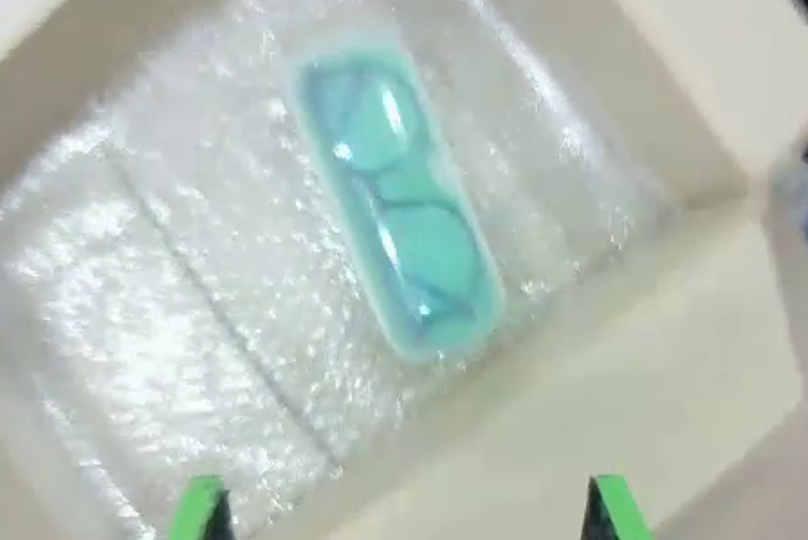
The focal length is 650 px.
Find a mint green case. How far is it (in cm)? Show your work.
Position in the image: (424, 260)
Endpoints: (345, 221), (453, 177)
Size in pixels = sqrt((453 - 345)**2 + (221 - 177)**2) = 117 px
Actual size ~ 5.5 cm
Depth = focal length * actual size / size in pixels = 650 * 5.5 / 117 = 30.6 cm
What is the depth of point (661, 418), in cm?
26.8
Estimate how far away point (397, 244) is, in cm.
29.6
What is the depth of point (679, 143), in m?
0.27
